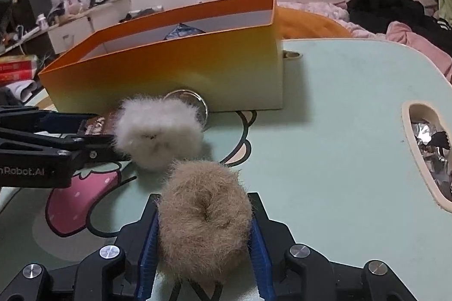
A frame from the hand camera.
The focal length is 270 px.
Prompt: The white fluffy scrunchie @ (158, 131) remains still. In the picture, must the tan fluffy scrunchie @ (203, 228) travel down or up to get to it?
A: up
B: down
Response: A

Prompt: Can you confirm whether the white fluffy scrunchie @ (158, 131) is wider than 87 mm?
A: Yes
B: No
Response: B

Prompt: Relative to the tan fluffy scrunchie @ (203, 228), is the white fluffy scrunchie @ (158, 131) farther from or closer to the camera?
A: closer
B: farther
Response: B

